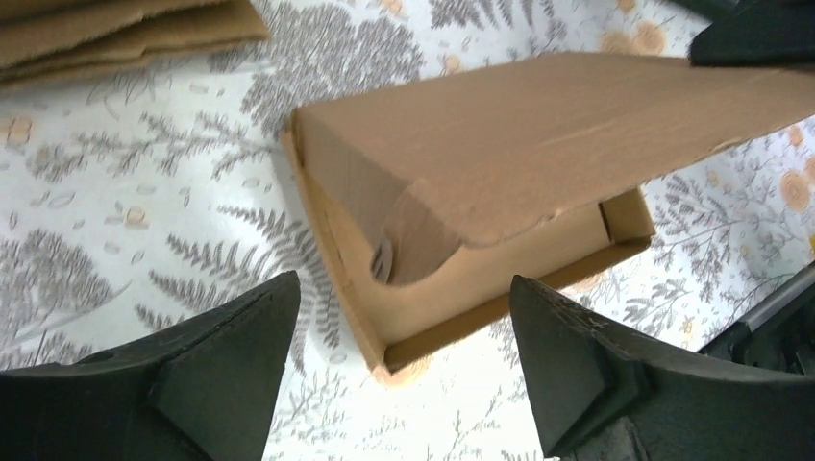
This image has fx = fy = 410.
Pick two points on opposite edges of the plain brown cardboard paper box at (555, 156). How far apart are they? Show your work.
Actual span ≈ 22.2 cm
Edge pixels: (320, 249), (778, 69)
Span in pixels = sqrt((778 - 320)^2 + (249 - 69)^2) = 492 px
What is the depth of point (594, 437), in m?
0.082
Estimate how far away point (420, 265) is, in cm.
10.5
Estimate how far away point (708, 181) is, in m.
0.347
